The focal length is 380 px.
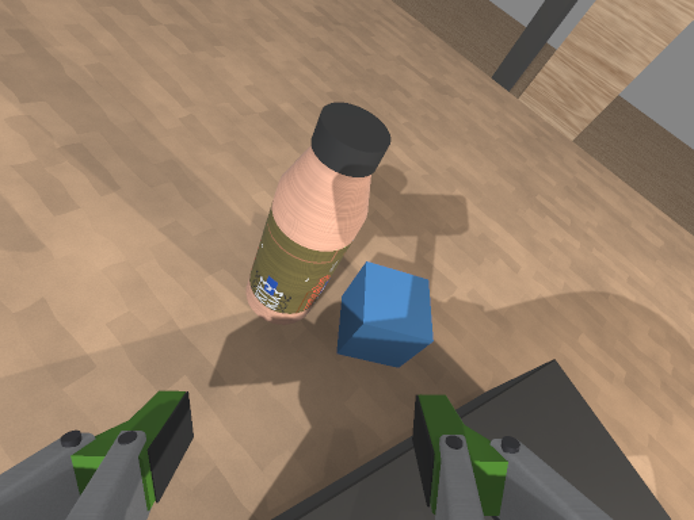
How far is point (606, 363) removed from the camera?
0.326m

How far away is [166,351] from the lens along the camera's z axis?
0.202 m

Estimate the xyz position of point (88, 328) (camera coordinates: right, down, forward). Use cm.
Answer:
(-13.3, 3.5, 19.5)

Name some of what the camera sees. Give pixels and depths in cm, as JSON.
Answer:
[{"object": "block", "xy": [385, 316], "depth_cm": 21.4}, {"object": "bottle", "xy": [316, 213], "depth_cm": 16.1}]

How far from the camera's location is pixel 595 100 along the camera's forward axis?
1.188 meters

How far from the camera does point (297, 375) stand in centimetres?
22.1

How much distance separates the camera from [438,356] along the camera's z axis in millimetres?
265

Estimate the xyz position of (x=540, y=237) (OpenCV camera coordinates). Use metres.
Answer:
(0.206, -0.024, 0.403)

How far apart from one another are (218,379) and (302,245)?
3.59 inches

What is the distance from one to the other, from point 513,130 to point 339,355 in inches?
18.00

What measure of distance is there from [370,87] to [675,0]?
1.091 meters

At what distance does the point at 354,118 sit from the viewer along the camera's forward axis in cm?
15.2

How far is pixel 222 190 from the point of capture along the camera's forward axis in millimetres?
281

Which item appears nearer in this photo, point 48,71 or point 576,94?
point 48,71

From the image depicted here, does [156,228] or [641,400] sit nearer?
[156,228]

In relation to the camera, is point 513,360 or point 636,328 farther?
point 636,328

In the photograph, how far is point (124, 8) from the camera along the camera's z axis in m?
0.367

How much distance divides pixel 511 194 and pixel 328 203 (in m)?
0.342
